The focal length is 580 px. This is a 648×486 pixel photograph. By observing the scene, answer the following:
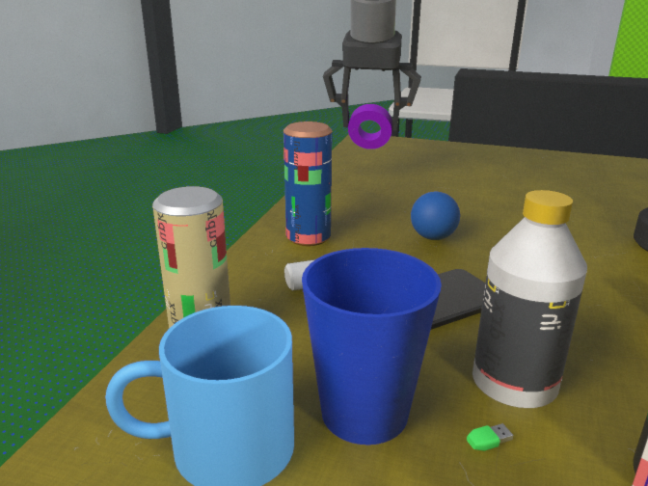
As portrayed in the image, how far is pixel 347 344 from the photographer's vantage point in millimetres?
356

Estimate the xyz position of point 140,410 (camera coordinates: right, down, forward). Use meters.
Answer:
(-0.136, 0.123, 0.430)

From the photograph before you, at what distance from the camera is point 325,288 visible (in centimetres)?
41.3

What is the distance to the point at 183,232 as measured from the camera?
0.434m

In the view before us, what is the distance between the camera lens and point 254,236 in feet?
2.289

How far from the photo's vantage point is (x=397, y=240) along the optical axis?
69.0cm

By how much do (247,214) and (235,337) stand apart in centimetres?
198.5

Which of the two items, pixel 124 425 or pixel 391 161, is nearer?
pixel 124 425

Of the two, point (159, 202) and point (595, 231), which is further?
point (595, 231)

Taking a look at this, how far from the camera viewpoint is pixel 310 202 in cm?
64.8

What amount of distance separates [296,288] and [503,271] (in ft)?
0.762

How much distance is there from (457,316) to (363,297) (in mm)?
143

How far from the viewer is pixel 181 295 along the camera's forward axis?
0.459 meters

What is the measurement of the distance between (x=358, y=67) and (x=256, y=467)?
1.737 ft

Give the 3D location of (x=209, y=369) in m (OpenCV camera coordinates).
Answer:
(-0.081, 0.090, 0.412)

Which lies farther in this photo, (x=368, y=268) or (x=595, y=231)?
(x=595, y=231)

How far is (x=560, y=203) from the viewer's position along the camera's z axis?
388 mm
